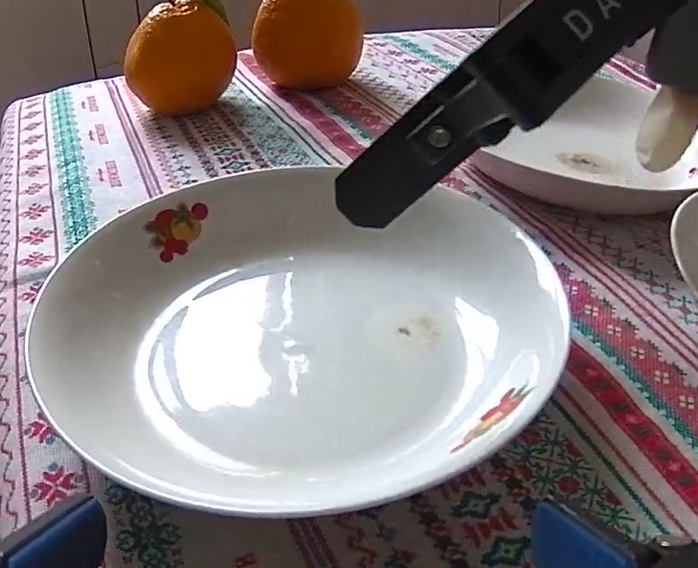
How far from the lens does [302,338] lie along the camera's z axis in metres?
0.237

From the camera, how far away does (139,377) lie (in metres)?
0.216

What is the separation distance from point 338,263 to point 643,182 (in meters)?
0.201

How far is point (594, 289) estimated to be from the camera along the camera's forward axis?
27.2 cm

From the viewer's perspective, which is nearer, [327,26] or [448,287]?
[448,287]

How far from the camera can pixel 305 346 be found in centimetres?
23.3

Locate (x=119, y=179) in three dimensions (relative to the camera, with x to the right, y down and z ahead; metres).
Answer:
(-0.130, -0.062, 0.357)

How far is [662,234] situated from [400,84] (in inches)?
9.62

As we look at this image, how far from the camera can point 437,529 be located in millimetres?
176

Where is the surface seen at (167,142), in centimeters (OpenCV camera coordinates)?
(-11.5, -9.1, 40.1)

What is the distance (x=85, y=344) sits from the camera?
212 millimetres

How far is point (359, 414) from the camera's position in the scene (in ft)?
0.676

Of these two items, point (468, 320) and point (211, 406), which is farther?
point (468, 320)

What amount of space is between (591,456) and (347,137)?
0.854 ft

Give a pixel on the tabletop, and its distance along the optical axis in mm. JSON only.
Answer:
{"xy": [637, 459], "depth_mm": 196}

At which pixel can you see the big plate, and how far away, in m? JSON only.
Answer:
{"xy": [298, 340], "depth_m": 0.235}

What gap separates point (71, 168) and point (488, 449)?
1.017 feet

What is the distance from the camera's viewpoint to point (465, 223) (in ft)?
0.855

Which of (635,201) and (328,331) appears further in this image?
(635,201)
